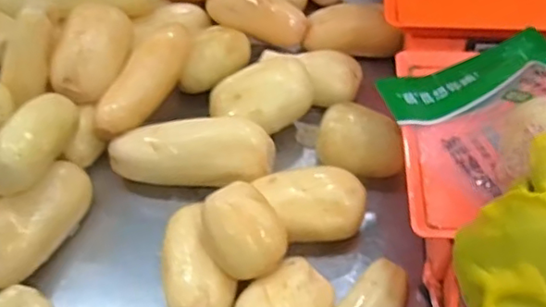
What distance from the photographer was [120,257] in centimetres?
66.2

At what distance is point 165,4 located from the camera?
806 mm

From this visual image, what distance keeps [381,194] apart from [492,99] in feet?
0.564

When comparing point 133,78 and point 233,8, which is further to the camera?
point 233,8

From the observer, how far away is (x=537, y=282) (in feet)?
1.156

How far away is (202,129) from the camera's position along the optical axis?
655 millimetres

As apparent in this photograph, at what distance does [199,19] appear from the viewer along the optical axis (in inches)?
31.79

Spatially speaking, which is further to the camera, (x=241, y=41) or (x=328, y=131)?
(x=241, y=41)

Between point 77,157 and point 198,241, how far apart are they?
205 mm

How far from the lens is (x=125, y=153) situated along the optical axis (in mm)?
664

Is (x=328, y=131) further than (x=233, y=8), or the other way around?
(x=233, y=8)

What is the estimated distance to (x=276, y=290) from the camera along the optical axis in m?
0.556

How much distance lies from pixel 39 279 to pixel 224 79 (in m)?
0.302

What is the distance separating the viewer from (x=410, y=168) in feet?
1.788

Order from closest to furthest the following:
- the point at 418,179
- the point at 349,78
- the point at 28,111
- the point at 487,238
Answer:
the point at 487,238
the point at 418,179
the point at 28,111
the point at 349,78

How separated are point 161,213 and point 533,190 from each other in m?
0.443

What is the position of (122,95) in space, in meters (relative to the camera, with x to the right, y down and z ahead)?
(-0.171, -0.067, 0.672)

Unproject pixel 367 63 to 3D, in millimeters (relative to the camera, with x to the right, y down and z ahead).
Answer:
(128, -122, 782)

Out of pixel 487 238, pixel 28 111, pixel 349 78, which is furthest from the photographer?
pixel 349 78

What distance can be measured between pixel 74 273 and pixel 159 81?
23.2 cm

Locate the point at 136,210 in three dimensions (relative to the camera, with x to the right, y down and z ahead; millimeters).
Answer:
(-159, 66, 699)

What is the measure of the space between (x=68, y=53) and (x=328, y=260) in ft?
1.249

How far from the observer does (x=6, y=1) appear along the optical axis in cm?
81.9
